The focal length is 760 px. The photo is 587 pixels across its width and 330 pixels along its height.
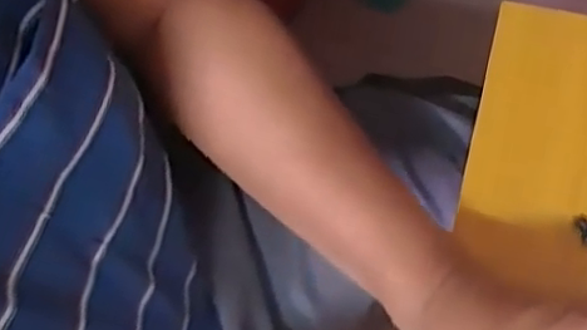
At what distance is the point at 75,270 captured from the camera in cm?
34.0

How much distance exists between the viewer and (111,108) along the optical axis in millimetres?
341

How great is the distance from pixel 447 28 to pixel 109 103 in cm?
79.0

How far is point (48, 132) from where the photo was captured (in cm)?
30.4

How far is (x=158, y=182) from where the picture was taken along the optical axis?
0.398 metres

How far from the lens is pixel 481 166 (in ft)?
1.621

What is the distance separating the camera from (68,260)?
13.17 inches

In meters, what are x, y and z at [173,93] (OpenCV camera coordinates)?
(-0.061, -0.038, 0.415)

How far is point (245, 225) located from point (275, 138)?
13.1cm

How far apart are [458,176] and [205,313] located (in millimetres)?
181

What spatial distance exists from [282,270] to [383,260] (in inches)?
6.42

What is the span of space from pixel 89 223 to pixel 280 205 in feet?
0.308

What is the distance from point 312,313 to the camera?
0.521m

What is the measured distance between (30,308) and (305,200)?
130 mm

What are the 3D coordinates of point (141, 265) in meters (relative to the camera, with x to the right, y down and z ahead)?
(-0.072, 0.049, 0.387)

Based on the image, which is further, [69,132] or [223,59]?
[223,59]

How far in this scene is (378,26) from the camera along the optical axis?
42.98 inches

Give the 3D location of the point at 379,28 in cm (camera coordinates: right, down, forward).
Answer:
(12.7, -19.9, 109.0)

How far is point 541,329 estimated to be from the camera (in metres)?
0.309
